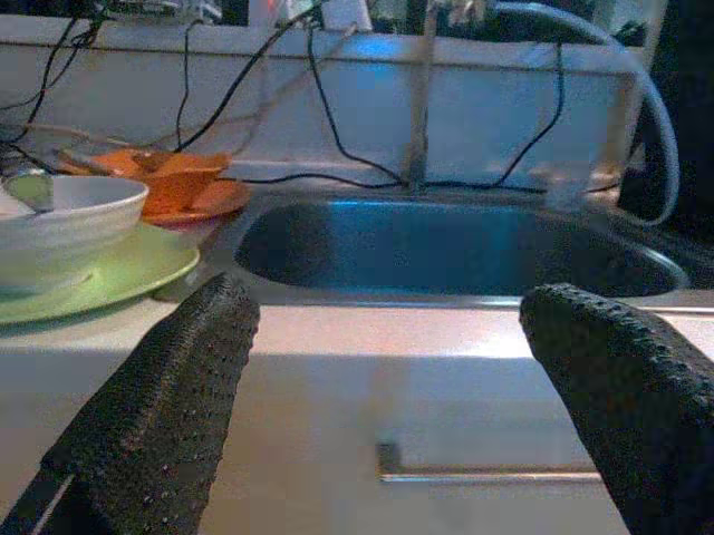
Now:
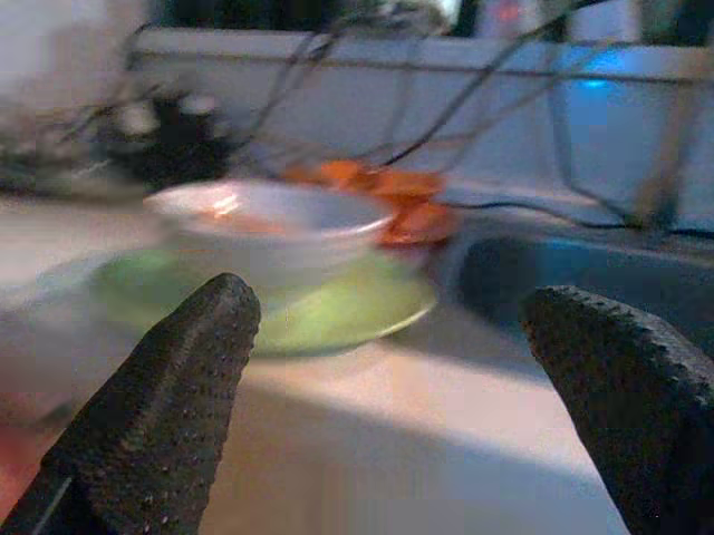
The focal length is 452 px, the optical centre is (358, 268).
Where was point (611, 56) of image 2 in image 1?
[357, 42]
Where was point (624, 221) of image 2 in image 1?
[395, 180]
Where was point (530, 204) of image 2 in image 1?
[318, 173]
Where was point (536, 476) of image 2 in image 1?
[272, 362]
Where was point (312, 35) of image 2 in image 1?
[72, 20]
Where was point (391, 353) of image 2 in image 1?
[164, 303]
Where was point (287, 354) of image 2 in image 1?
[60, 319]
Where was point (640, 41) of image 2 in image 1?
[379, 30]
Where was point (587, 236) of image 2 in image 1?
[364, 195]
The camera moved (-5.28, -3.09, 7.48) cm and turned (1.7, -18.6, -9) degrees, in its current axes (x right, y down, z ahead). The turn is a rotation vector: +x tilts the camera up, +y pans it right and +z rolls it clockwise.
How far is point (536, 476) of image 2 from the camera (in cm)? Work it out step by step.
Same point in image 1: (272, 362)
Lens distortion: small
With the camera's turn undone = (272, 362) rotated by (-1.7, 18.6, 9) degrees = (405, 372)
Shift in x = 405 − 536 = -131 px
Pixels from centre = 405 − 358 = 47 px
Depth = (focal length × move right − pixels from centre × move ahead) ÷ shift = (452 × (-5.28) − 47 × 7.48) ÷ (-131) = (-2386.56 − 351.56) ÷ (-131) = -2738.12 ÷ (-131) = 20.9 cm
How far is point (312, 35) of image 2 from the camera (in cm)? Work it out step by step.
Same point in image 1: (72, 20)
Lens distortion: small
With the camera's turn undone = (72, 20) rotated by (-1.7, 18.6, 9) degrees = (284, 40)
Shift in x = 284 − 312 = -28 px
Pixels from centre = 284 − 358 = -74 px
Depth = (focal length × move right − pixels from centre × move ahead) ÷ shift = (452 × (-5.28) − (-74) × 7.48) ÷ (-28) = (-2386.56 − (-553.52)) ÷ (-28) = -1833.04 ÷ (-28) = 65.5 cm
